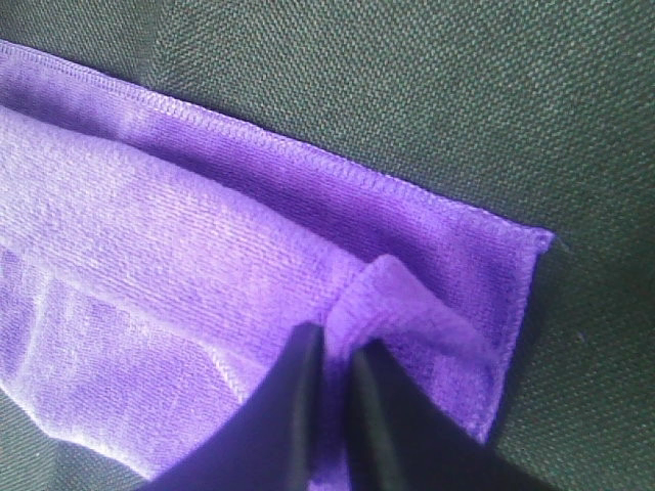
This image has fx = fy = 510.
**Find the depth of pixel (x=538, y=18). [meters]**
Roughly 0.146 meters.

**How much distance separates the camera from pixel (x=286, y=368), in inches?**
About 3.7 inches from the camera.

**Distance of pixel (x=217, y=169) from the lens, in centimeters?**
Estimated at 17.7 centimeters.

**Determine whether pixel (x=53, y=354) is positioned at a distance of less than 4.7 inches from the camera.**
No.

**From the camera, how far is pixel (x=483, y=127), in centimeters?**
Looks like 15.2 centimeters.

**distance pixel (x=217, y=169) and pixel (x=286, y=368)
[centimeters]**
approx 10.0 centimeters

